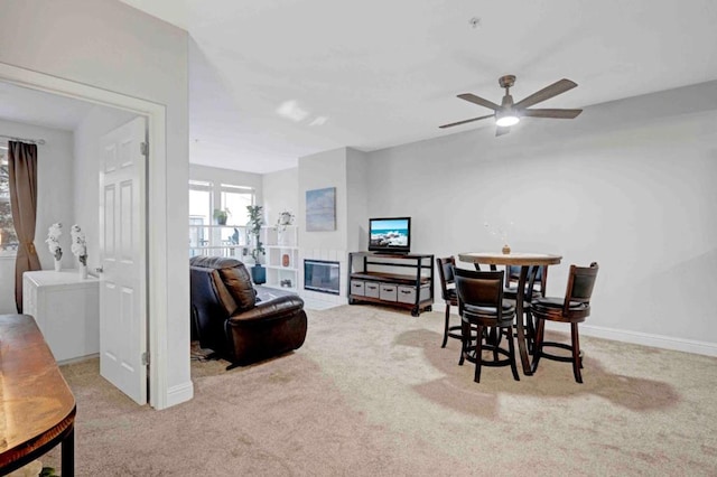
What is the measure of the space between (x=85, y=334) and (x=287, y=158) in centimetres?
447

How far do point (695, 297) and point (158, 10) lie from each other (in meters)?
5.31

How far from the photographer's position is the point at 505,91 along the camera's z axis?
11.4 ft

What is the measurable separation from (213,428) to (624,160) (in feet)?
15.5

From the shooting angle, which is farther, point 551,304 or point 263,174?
point 263,174

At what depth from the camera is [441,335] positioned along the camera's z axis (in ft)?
13.3

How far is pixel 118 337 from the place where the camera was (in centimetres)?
259

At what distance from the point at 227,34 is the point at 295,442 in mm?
2859

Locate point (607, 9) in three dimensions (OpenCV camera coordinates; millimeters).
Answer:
(1696, -1559, 2326)

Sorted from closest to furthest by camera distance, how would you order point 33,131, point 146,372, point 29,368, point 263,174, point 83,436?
1. point 29,368
2. point 83,436
3. point 146,372
4. point 33,131
5. point 263,174

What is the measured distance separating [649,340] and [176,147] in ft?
16.1

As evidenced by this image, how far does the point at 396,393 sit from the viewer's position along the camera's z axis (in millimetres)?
2588

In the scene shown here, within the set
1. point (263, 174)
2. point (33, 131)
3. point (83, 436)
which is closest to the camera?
point (83, 436)

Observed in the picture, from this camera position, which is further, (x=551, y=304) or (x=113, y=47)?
(x=551, y=304)

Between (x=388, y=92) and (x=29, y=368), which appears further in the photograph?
(x=388, y=92)

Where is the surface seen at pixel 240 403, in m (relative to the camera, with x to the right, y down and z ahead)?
(-0.83, 1.17, 2.41)

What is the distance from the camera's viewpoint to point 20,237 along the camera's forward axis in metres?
4.21

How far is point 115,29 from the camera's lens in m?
2.12

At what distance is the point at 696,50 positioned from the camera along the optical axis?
2.86 meters

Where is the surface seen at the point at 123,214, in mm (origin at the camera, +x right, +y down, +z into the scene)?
(-1712, -176, 2494)

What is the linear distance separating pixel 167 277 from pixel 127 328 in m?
0.54

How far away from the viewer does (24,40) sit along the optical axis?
1802 mm

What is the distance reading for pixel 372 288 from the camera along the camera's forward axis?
17.9 ft
